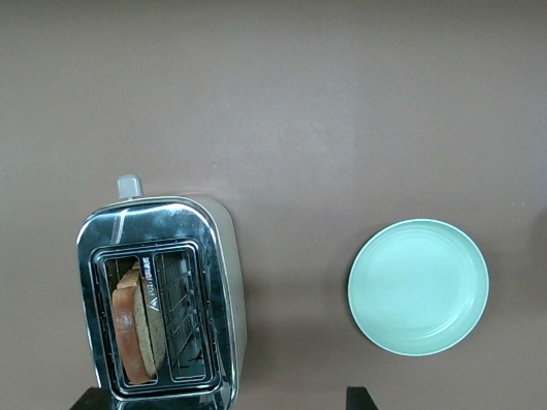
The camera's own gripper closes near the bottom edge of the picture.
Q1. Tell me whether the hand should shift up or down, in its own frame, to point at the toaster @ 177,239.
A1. up

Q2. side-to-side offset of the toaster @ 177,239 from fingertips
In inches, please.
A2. left: 2.7 inches

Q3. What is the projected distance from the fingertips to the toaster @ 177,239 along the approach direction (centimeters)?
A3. 24.4 centimeters

